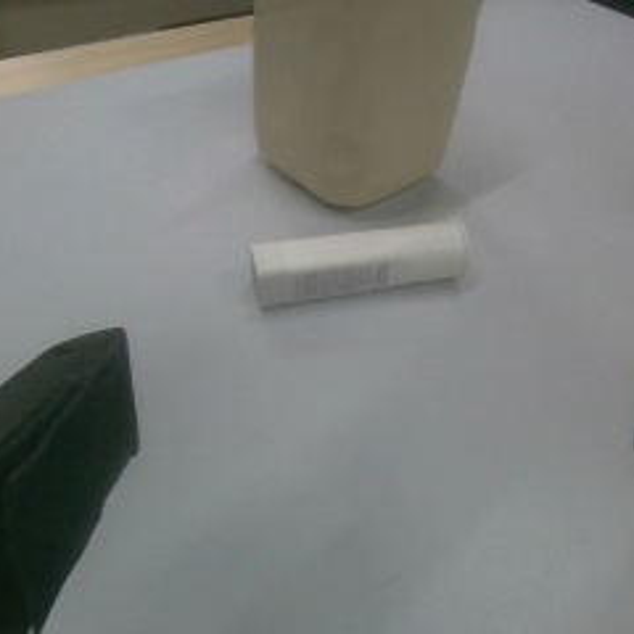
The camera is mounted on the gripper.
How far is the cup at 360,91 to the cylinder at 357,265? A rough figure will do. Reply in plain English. It comes to 3 in.
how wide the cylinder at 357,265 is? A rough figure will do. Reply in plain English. 1 in, roughly.
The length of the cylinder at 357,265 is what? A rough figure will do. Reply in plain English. Approximately 3 in.
